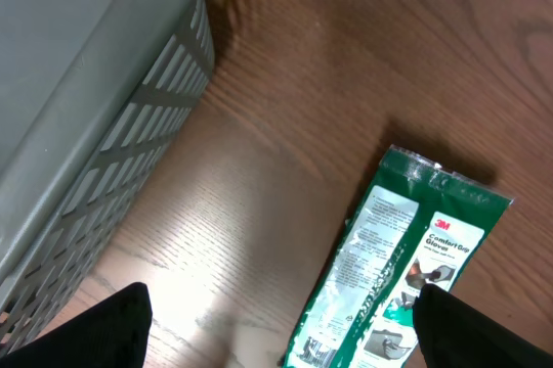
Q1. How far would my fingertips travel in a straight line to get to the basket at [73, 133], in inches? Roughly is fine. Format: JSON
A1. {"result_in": 4}

